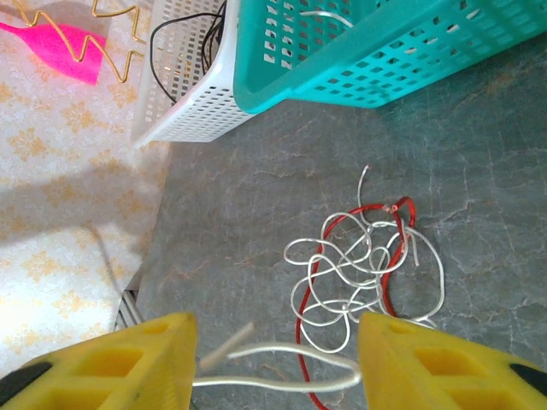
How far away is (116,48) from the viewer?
0.619 meters

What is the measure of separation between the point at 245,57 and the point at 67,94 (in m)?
0.516

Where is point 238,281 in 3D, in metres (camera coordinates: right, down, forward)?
(-0.042, 0.087, 0.368)

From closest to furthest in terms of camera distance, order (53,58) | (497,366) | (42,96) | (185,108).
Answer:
(497,366) → (185,108) → (53,58) → (42,96)

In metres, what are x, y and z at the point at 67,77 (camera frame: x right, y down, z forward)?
(-0.372, -0.221, 0.586)

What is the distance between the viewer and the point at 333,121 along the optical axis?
0.977ft

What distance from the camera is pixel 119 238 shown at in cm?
68.4

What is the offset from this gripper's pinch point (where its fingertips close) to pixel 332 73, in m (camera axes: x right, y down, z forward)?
(0.026, -0.096, 0.063)

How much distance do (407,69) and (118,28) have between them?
61.4 cm

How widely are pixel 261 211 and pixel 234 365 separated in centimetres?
16.2

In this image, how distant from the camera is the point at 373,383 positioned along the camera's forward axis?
0.081 metres

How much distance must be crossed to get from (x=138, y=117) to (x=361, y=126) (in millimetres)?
321

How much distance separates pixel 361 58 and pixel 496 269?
0.131m

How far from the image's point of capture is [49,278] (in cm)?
62.5

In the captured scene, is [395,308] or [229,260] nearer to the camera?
[395,308]

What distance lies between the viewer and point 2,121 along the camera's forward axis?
547mm

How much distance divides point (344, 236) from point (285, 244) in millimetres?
71

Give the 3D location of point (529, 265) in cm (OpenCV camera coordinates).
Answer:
(12.7, 3.2, 16.6)

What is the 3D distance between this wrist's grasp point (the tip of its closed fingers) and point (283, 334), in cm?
21.8

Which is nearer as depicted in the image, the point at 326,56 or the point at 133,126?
the point at 326,56

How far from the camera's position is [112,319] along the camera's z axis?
70.3 centimetres

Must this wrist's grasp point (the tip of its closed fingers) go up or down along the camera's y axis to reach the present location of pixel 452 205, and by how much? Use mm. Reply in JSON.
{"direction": "up", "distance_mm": 33}

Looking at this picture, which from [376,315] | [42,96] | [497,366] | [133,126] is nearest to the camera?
[497,366]

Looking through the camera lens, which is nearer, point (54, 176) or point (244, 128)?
point (244, 128)

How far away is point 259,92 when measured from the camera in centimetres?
19.9

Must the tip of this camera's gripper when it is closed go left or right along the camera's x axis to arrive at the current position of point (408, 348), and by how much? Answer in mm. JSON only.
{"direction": "right", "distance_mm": 27}

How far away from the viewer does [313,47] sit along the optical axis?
255mm
